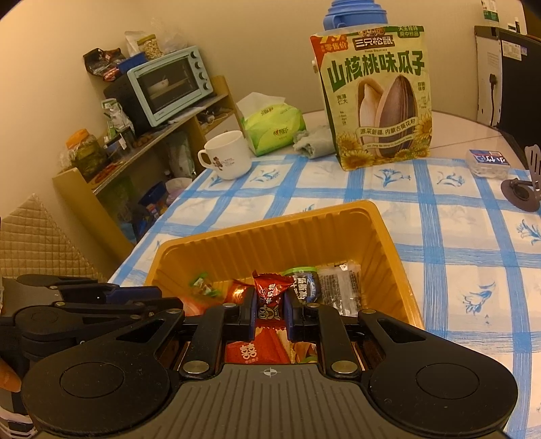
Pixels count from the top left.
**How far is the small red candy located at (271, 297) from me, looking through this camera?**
13.0 centimetres

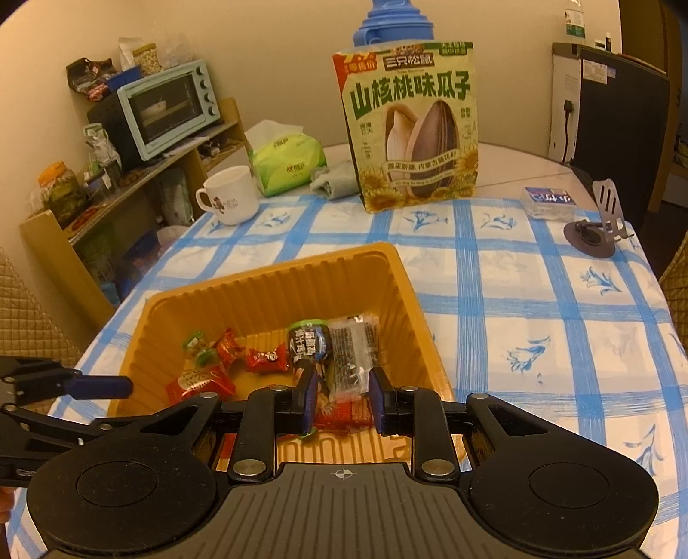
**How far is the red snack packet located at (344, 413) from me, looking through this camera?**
24.2 centimetres

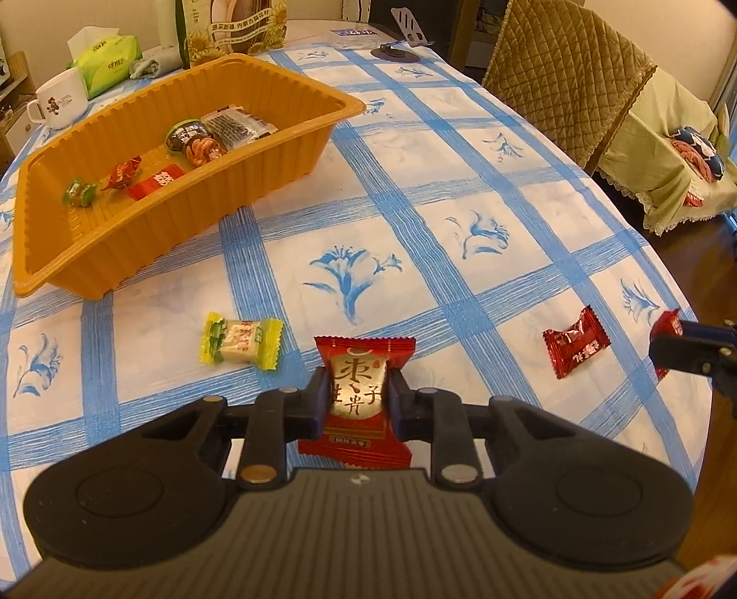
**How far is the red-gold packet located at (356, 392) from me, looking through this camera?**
13.2 centimetres

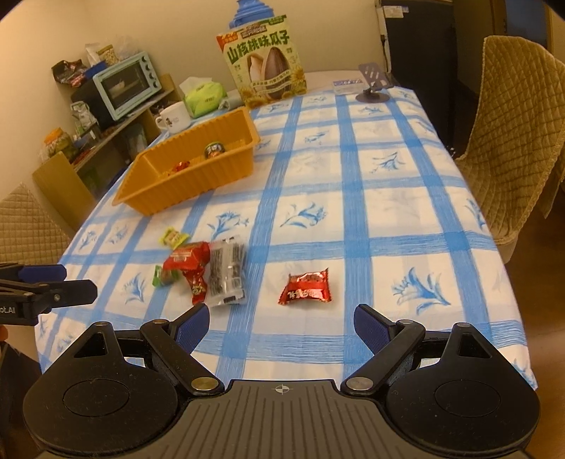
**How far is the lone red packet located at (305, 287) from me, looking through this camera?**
25.3 centimetres

